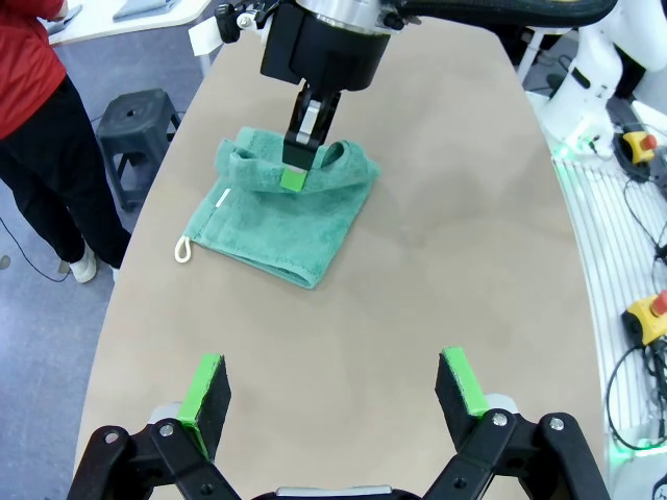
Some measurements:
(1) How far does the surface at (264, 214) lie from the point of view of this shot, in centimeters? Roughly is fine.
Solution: Roughly 45 centimeters.
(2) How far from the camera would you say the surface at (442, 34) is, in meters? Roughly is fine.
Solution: About 0.71 meters from the camera.
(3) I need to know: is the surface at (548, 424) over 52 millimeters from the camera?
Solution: yep
